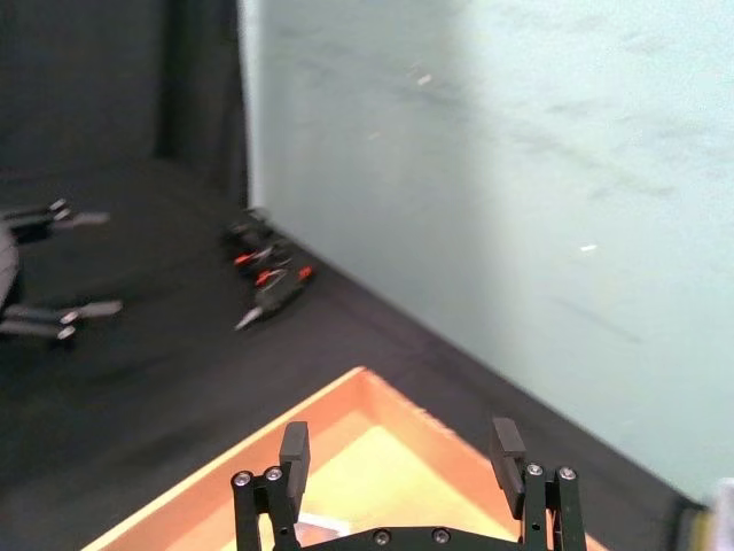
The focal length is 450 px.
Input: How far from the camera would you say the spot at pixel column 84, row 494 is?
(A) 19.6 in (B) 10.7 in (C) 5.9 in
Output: (B)
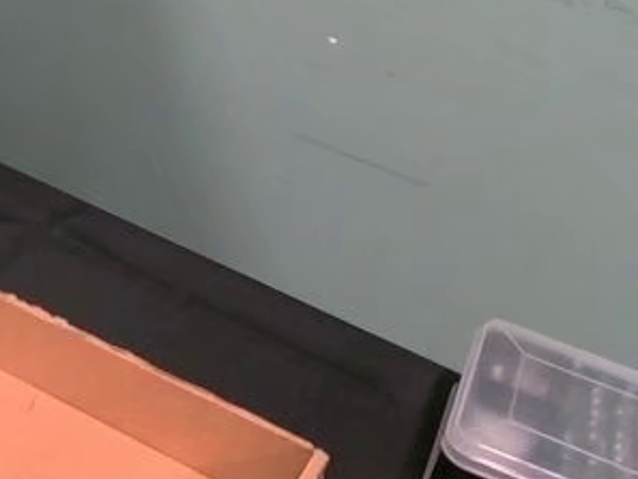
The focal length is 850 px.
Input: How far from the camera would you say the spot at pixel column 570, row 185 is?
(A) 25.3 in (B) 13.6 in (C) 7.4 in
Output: (A)
